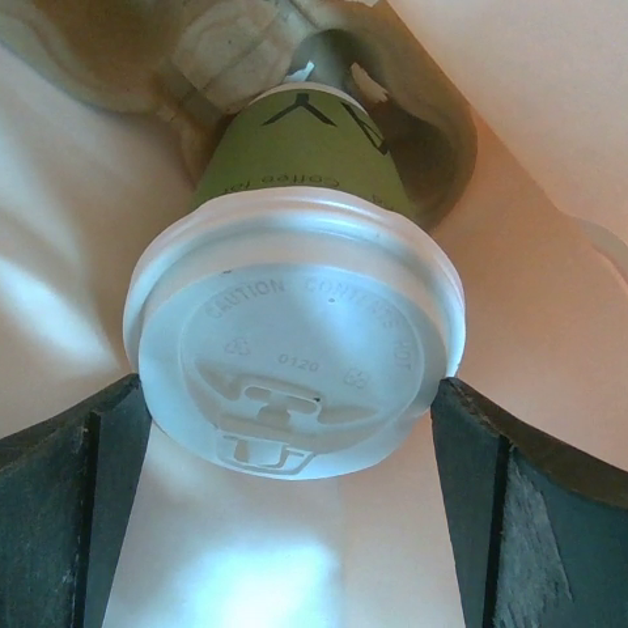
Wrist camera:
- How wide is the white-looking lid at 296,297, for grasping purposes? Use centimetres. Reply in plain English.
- About 7.9 cm.
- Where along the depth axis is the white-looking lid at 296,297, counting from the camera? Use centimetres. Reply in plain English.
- 11.9 cm from the camera.
